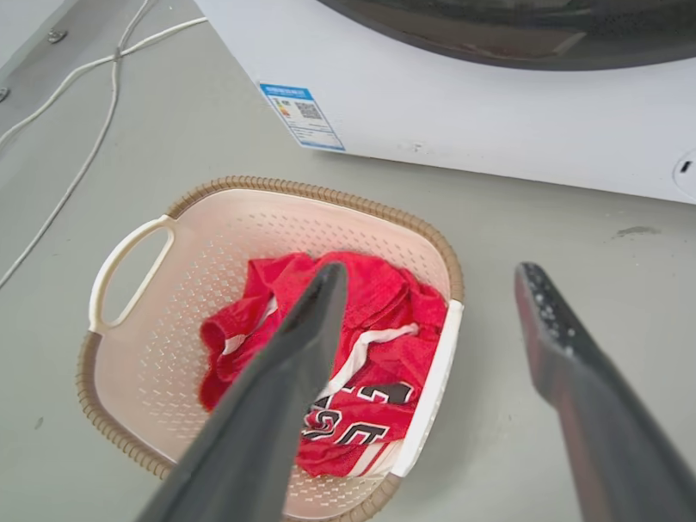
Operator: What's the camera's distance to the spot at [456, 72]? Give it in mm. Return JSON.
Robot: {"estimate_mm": 359}
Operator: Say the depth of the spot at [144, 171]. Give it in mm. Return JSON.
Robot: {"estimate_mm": 763}
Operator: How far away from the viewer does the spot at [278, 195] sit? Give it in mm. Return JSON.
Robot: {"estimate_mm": 416}
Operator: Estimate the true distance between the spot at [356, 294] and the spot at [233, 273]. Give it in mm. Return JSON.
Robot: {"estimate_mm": 171}
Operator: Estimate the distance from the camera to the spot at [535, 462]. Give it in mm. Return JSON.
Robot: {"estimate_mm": 365}
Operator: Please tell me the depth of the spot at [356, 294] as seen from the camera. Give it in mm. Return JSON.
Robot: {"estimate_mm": 412}
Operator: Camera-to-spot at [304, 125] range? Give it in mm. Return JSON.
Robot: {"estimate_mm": 553}
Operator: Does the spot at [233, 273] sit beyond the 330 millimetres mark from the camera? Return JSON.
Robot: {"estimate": true}
